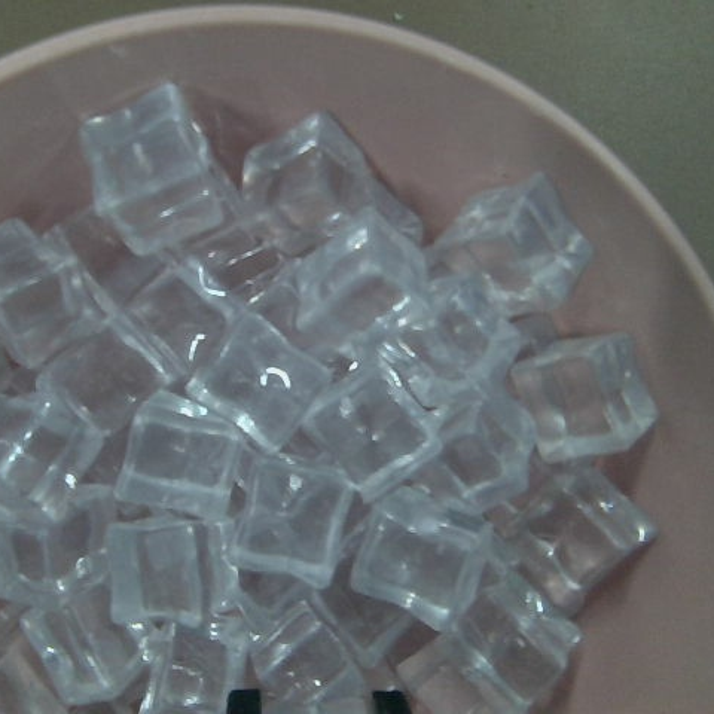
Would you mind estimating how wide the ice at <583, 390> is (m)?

0.025

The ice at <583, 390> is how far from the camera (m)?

0.158

